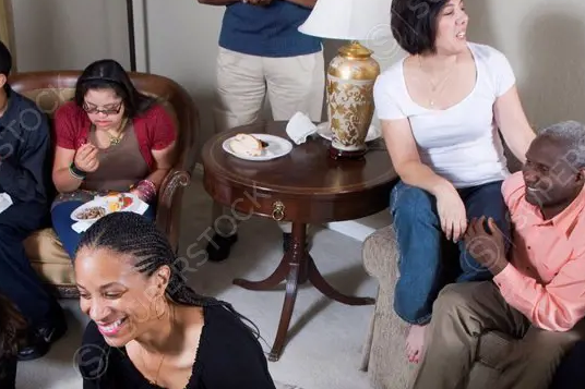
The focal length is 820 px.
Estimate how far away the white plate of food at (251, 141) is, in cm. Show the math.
Opposite edges: (222, 147), (293, 147)
Real size ≈ 24.4 cm
Size in pixels = 293 - 222 = 71 px
Depth = focal length · real size / size in pixels = 820 · 24.4 / 71 = 281.8 cm
